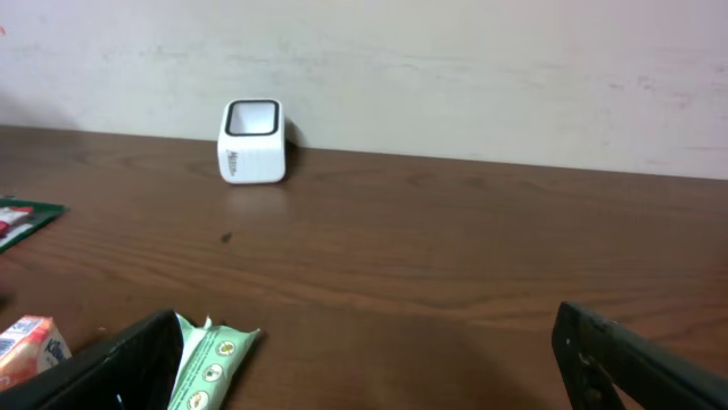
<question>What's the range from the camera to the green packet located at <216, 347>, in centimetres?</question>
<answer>Maybe 25.4 centimetres.</answer>
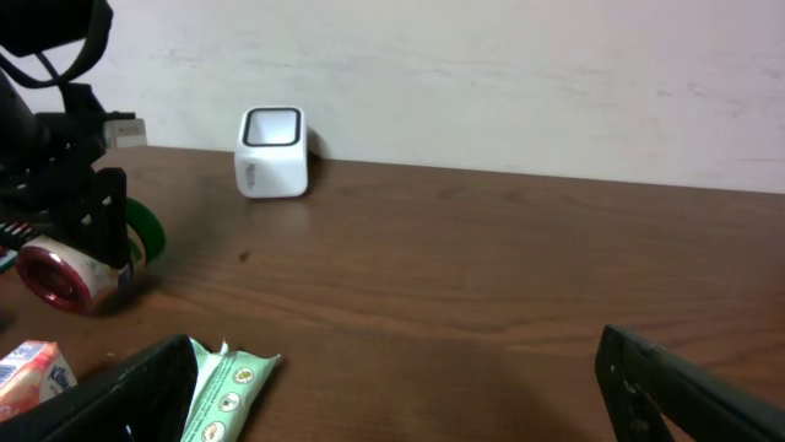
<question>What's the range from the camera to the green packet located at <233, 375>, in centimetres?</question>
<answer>Maybe 25.4 centimetres.</answer>
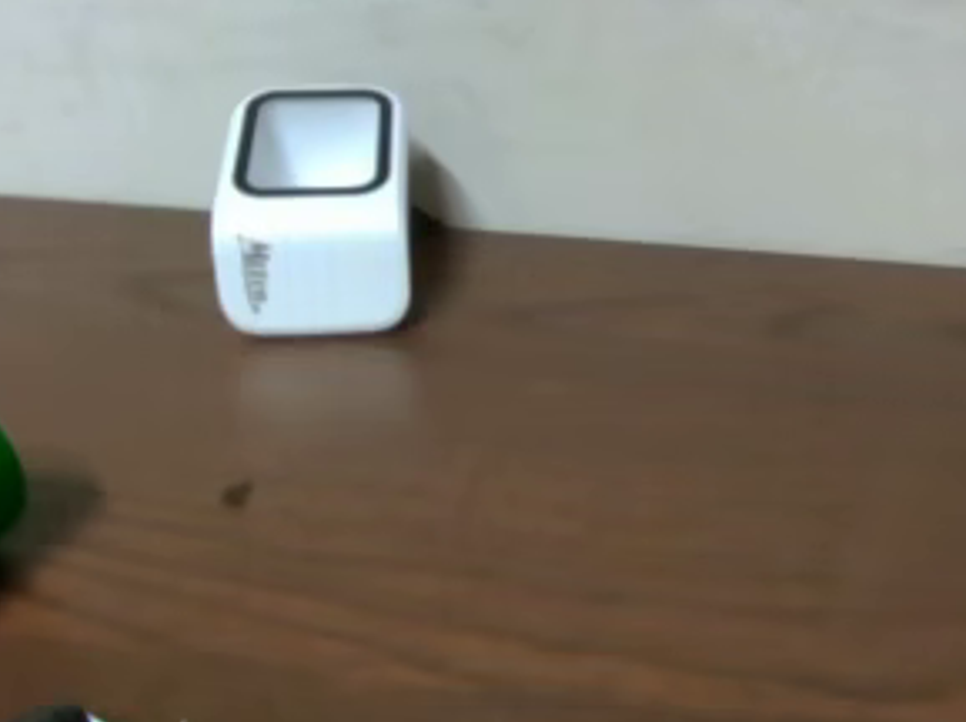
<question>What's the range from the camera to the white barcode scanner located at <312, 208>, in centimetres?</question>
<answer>Maybe 48.8 centimetres.</answer>
